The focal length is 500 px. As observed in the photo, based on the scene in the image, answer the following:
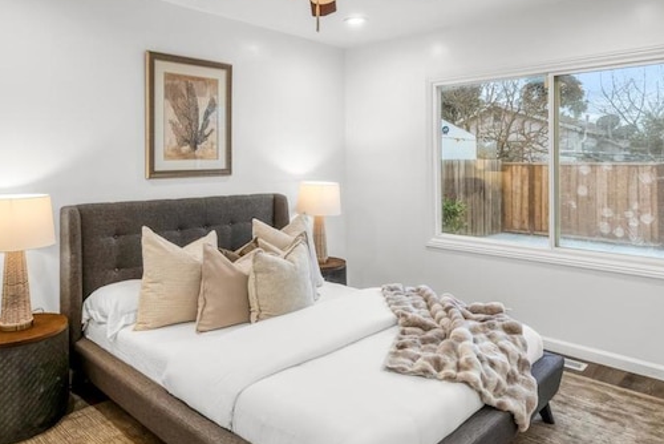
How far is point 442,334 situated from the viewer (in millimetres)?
2550

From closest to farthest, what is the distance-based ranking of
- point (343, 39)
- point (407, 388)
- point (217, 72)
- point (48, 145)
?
point (407, 388)
point (48, 145)
point (217, 72)
point (343, 39)

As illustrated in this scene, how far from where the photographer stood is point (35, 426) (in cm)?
254

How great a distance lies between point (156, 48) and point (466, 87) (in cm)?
258

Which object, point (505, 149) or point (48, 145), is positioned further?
point (505, 149)

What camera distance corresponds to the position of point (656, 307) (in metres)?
3.45

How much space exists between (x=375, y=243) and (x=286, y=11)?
7.53ft

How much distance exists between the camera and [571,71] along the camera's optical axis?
146 inches

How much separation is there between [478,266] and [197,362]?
9.08 ft

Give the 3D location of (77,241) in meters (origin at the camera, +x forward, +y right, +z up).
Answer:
(2.96, -1.55, -0.12)

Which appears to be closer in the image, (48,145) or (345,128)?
(48,145)

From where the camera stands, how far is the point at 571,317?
3814 mm

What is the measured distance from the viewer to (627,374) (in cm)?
352

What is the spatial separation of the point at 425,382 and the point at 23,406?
2.02 meters

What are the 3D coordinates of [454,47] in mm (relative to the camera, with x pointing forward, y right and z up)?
(4259, 1027, 1468)

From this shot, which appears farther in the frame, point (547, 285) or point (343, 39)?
point (343, 39)

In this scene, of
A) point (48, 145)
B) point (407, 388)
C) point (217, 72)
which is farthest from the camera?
point (217, 72)

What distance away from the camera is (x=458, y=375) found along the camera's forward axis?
83.6 inches

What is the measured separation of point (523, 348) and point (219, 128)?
2.67 meters

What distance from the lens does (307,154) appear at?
15.4 feet

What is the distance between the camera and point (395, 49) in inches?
182

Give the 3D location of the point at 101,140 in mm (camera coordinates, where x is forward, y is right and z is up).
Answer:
(3224, -1525, 540)

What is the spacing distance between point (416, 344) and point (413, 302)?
1.95 feet
